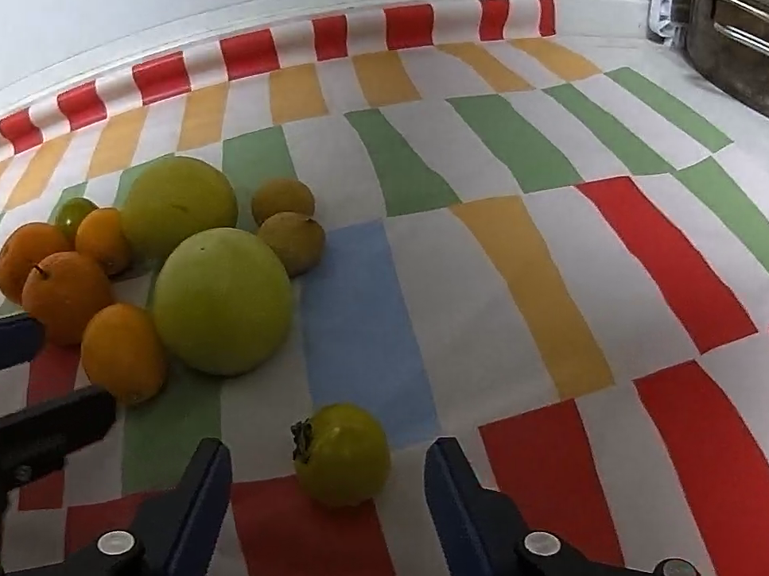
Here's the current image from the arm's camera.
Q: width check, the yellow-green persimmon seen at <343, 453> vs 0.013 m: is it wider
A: Yes
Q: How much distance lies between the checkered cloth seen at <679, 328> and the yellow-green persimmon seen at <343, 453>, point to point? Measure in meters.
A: 0.140 m
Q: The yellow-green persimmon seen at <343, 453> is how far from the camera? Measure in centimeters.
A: 12.3 cm
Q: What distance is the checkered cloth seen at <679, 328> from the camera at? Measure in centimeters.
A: 15.5 cm
